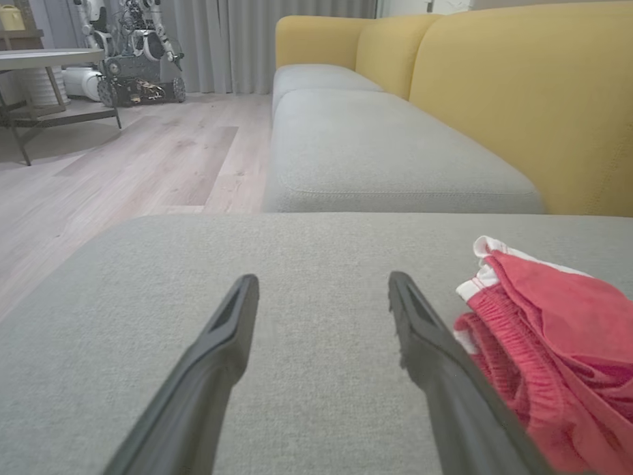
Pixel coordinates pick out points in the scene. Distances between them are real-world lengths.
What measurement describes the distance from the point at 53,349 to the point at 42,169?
173.0 centimetres

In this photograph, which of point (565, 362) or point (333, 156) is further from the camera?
point (333, 156)

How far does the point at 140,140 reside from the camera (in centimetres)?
198.7

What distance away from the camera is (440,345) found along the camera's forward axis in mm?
75

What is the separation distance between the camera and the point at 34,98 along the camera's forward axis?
8.593 feet

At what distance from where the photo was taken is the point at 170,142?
1.986 meters

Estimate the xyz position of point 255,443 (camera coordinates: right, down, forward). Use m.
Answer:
(-0.036, 0.122, 0.189)

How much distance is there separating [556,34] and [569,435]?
0.858 meters

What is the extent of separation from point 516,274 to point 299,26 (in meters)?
2.857

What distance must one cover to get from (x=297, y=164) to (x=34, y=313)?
1.649ft

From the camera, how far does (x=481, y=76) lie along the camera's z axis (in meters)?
0.965

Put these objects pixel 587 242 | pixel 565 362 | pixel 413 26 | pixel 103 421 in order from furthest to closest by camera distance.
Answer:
pixel 413 26 → pixel 587 242 → pixel 103 421 → pixel 565 362

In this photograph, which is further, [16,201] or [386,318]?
[16,201]

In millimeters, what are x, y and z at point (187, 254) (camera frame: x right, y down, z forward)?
(-140, 18, 362)

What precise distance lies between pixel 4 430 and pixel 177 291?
0.148 meters

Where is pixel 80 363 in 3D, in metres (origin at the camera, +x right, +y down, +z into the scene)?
(-0.175, 0.093, 0.240)

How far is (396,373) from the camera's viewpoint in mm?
229

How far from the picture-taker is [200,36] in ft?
10.676

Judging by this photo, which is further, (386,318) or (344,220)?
(344,220)

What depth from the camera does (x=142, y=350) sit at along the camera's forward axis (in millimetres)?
247

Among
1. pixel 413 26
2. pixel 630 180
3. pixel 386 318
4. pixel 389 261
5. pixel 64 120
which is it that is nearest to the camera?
pixel 386 318

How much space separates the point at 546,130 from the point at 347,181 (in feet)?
1.534

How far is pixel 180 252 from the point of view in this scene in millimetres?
365
